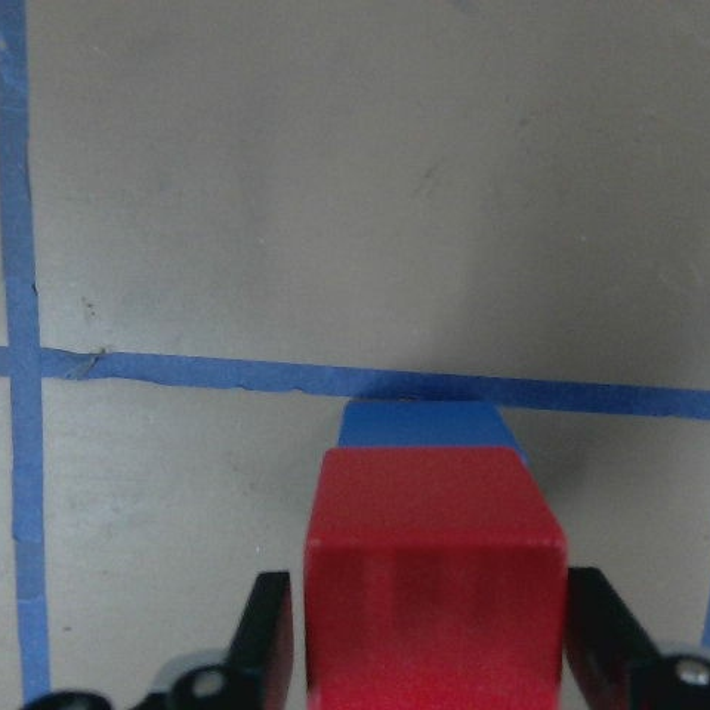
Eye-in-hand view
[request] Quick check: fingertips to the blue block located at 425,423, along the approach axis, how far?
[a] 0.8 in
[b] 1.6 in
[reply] b
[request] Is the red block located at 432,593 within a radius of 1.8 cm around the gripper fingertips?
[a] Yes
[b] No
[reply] b
